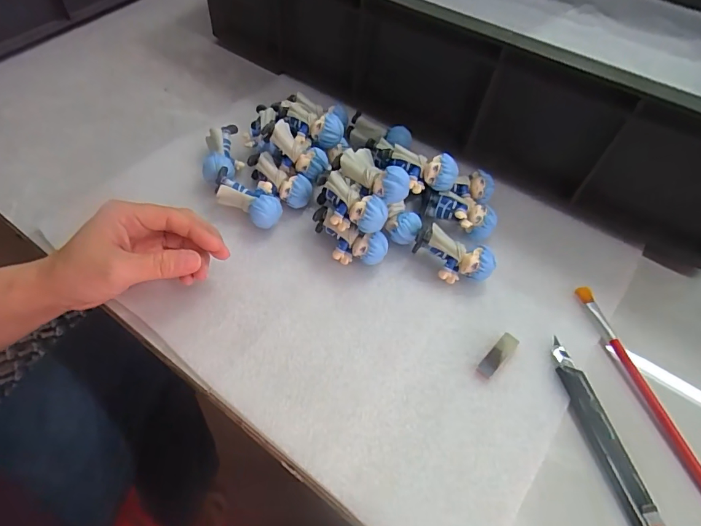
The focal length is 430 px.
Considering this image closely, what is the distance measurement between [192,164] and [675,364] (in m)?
0.428

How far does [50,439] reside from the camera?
0.444m

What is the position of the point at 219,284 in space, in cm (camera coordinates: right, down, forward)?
(-10.2, 1.7, 32.7)

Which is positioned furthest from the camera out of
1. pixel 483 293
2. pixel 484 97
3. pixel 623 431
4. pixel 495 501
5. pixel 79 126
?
pixel 79 126

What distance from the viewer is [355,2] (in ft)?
1.258

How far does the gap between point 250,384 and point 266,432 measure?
3.5 centimetres

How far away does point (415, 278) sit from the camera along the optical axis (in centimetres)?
35.0

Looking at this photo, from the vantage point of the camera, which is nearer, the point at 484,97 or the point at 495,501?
the point at 495,501

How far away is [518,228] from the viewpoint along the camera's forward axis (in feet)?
1.282

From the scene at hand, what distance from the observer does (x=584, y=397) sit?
29.8 centimetres

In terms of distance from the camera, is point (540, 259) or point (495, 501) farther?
point (540, 259)

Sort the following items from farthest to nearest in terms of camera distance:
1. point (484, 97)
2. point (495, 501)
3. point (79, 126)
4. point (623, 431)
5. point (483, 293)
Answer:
point (79, 126) → point (484, 97) → point (483, 293) → point (623, 431) → point (495, 501)

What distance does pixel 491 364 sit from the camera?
306 millimetres

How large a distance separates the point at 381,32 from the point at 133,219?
27.9cm

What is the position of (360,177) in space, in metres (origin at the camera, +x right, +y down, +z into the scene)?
(0.007, -0.066, 0.332)

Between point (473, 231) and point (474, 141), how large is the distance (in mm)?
109

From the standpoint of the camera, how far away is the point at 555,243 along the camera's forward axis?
0.385 metres

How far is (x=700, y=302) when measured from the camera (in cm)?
36.7

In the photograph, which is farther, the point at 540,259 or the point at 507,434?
the point at 540,259

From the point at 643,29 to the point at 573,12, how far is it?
9.5cm

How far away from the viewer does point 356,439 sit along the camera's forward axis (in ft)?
0.893

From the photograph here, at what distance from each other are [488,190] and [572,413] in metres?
0.188

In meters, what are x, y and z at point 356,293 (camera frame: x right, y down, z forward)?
(0.004, 0.024, 0.338)
